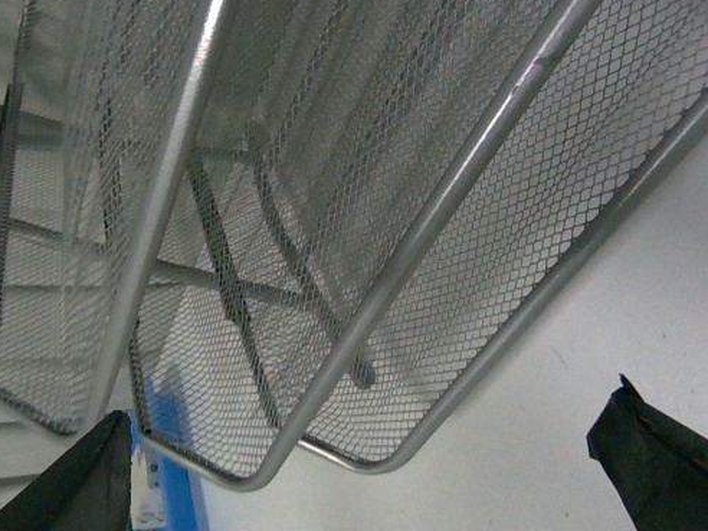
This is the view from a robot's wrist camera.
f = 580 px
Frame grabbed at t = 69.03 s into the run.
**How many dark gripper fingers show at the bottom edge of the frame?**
Two dark gripper fingers are visible, one in each bottom corner.

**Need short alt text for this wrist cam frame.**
Grey metal mesh with tubular frames over a white surface

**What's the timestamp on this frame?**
69.03 s

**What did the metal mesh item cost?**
The photo can't tell us what it cost.

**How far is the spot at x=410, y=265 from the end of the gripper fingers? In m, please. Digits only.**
0.055

